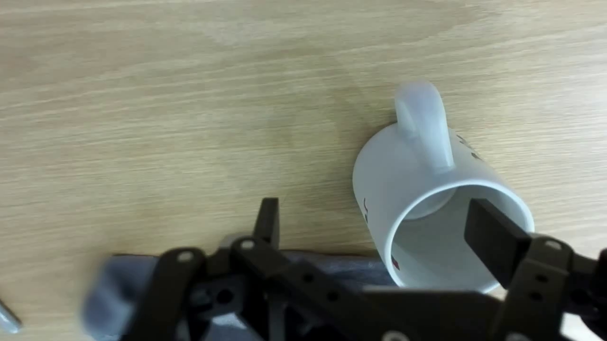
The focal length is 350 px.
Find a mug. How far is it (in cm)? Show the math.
Location: (393, 166)
Edges: (375, 134), (494, 287)
Apparent size = √((494 - 375)² + (287 - 134)²) = 194 px
Real size ≈ 13.1 cm
Distance from the camera = focal length × real size / apparent size = 350 × 13.1 / 194 = 23.6 cm
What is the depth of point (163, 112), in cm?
27.3
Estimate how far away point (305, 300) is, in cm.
8.3
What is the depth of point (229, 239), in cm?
32.1
